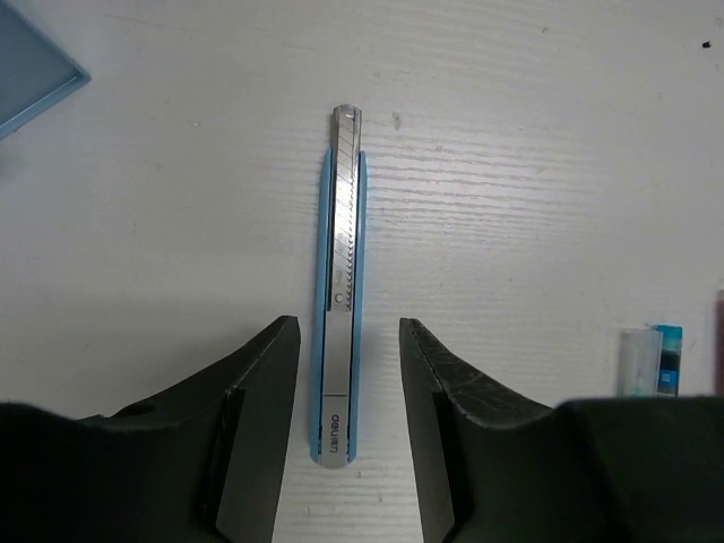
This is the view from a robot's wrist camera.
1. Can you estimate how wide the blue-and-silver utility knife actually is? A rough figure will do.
approximately 0.02 metres
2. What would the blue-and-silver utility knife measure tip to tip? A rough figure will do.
approximately 0.15 metres
